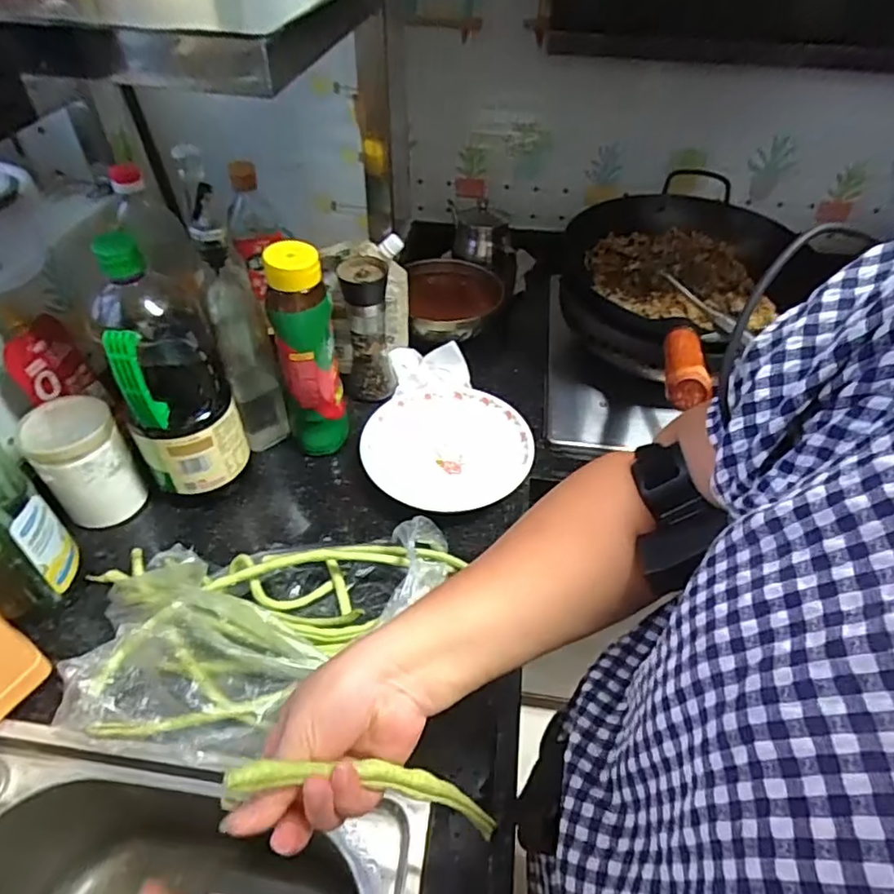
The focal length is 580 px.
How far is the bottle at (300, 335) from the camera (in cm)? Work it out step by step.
Opposite edges: (285, 239), (334, 454)
Actual size ≈ 24.7 cm
Size in pixels = √((334 - 285)² + (454 - 239)²) = 221 px
Distance from the camera = focal length × actual size / size in pixels = 580 × 24.7 / 221 = 64.8 cm
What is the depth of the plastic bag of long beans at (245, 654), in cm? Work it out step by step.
Opposite edges: (55, 724), (461, 563)
Actual size ≈ 39.1 cm
Size in pixels = √((461 - 55)² + (724 - 563)²) = 437 px
Distance from the camera = focal length × actual size / size in pixels = 580 × 39.1 / 437 = 51.9 cm
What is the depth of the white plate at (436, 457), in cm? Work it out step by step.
Opposite edges: (359, 449), (535, 449)
Actual size ≈ 21.5 cm
Size in pixels = 535 - 359 = 176 px
Distance from the camera = focal length × actual size / size in pixels = 580 × 21.5 / 176 = 70.9 cm
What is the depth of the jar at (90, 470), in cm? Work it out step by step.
Opposite edges: (52, 400), (114, 527)
Actual size ≈ 14.9 cm
Size in pixels = √((114 - 52)² + (527 - 400)²) = 141 px
Distance from the camera = focal length × actual size / size in pixels = 580 × 14.9 / 141 = 61.3 cm
